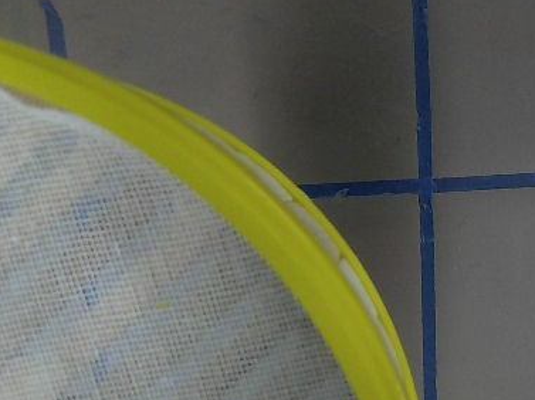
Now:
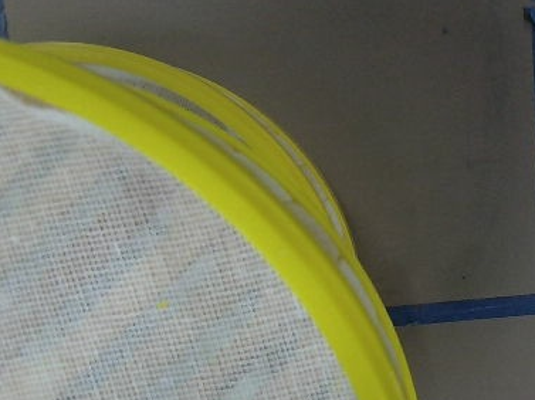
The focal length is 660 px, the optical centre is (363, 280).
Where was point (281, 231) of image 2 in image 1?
moved
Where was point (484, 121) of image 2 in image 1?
hidden
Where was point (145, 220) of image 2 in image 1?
moved
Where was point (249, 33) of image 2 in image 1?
out of view
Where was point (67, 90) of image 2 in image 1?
moved
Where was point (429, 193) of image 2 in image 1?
out of view
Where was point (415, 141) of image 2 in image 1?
out of view
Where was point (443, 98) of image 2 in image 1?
out of view
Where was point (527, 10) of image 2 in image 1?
out of view
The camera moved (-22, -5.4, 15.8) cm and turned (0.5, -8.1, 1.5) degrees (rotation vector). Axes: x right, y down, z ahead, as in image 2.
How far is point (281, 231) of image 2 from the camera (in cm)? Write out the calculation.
Same point in image 1: it moved, so can't triangulate
Estimated depth ≈ 12.4 cm
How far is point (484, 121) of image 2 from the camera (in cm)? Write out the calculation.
Same point in image 1: hidden, so can't triangulate
Estimated depth ≈ 29.7 cm
